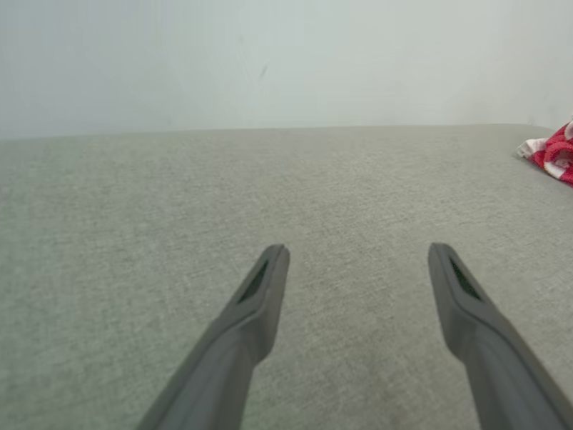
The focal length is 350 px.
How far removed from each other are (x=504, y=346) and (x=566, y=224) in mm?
197

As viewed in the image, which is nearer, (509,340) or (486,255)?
(509,340)

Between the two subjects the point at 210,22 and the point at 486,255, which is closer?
the point at 486,255

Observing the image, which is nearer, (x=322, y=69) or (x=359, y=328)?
(x=359, y=328)

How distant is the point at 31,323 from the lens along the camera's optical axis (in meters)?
0.115

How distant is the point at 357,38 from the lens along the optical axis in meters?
0.474

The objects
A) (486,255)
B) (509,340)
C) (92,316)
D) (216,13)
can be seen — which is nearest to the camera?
(509,340)

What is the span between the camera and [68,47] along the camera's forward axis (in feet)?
1.181

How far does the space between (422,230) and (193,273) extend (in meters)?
0.110

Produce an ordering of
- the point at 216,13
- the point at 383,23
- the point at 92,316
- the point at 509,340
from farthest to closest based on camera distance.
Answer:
1. the point at 383,23
2. the point at 216,13
3. the point at 92,316
4. the point at 509,340

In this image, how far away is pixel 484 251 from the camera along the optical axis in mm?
165

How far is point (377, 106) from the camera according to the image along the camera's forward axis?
1.820ft

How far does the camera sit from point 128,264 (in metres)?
0.138

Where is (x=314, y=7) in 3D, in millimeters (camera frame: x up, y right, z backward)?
(258, 33, -427)

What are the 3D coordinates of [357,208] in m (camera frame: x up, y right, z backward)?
(0.003, 0.038, -0.186)

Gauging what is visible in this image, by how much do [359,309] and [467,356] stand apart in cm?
6.0

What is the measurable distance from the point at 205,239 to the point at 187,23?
32.5cm

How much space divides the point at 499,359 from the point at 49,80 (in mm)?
438

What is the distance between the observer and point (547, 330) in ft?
0.421

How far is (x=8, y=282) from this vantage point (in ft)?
0.418

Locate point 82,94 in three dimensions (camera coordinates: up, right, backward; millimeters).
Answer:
(123, -206, -388)

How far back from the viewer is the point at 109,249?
143 mm

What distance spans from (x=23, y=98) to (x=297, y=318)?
1.260ft
